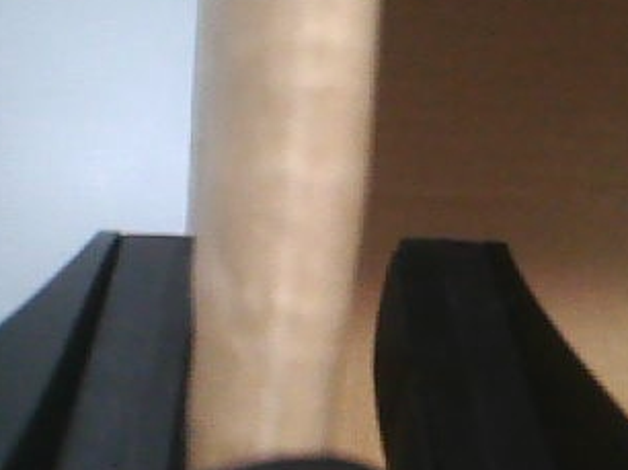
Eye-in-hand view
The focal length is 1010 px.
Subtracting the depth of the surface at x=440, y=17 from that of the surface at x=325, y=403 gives -22.5 cm.
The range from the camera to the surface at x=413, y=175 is 31.3 cm.
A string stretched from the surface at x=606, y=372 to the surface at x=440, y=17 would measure 12.4 cm.
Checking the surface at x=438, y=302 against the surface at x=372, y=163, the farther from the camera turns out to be the surface at x=372, y=163.
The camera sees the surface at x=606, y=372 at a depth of 33.4 cm.
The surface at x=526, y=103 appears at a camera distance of 31.7 cm.
